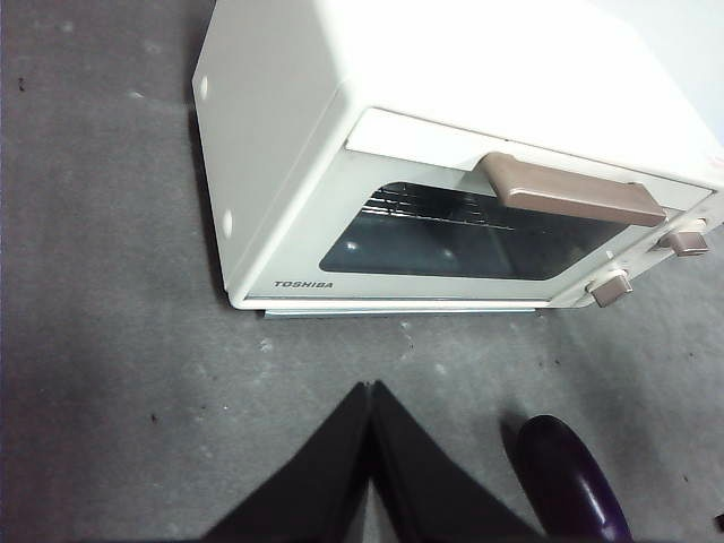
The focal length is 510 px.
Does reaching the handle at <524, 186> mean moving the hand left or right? right
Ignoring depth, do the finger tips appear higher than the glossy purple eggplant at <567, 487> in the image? yes
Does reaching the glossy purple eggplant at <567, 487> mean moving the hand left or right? right
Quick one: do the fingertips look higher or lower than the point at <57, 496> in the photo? higher
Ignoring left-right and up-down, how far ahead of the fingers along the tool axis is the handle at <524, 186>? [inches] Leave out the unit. 5
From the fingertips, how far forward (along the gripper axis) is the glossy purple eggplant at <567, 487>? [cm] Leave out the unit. 18
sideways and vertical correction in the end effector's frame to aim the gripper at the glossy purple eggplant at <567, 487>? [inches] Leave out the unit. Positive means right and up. (5, -8)
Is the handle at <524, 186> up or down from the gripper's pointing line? up
